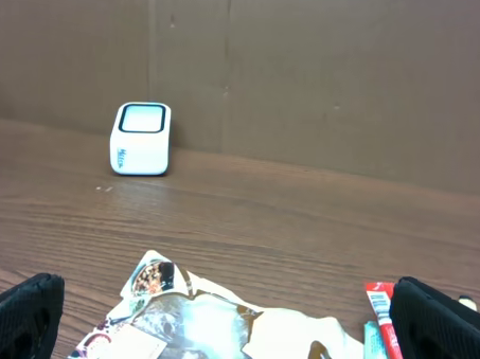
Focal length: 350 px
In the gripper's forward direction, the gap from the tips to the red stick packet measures 15.7 centimetres.
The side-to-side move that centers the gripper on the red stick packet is 13.0 centimetres to the right.
